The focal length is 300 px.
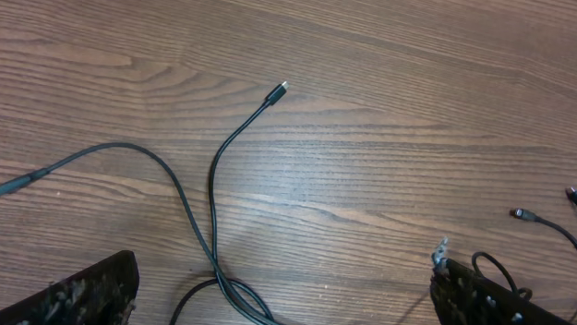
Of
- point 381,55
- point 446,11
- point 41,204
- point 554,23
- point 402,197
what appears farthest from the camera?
point 554,23

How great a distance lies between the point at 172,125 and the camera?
1.003 ft

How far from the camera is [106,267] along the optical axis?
0.080 meters

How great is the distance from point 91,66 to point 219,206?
19.0 centimetres

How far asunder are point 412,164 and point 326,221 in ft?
0.414

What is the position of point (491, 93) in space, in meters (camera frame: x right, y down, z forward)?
(0.271, -0.092, 0.396)

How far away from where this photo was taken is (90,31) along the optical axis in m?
0.304

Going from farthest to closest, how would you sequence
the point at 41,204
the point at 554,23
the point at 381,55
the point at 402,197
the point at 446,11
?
the point at 554,23
the point at 446,11
the point at 381,55
the point at 402,197
the point at 41,204

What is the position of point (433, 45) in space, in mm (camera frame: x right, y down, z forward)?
(189, -153, 389)

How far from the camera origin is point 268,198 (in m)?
0.314

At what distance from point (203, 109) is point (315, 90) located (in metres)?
0.126

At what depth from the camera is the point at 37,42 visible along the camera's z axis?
0.292 meters

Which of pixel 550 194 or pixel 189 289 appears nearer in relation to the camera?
pixel 189 289

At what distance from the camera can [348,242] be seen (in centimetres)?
32.4

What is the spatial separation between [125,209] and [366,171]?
0.254 m

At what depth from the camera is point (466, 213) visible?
36.0cm

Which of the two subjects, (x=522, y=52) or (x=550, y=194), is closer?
(x=550, y=194)

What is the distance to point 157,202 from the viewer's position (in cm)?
29.1

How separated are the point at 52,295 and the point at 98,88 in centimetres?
28.9

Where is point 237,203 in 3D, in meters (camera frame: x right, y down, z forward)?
(-0.052, 0.042, 0.307)

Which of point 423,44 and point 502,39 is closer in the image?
point 423,44

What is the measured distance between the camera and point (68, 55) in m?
0.296

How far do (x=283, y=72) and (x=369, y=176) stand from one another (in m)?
0.153
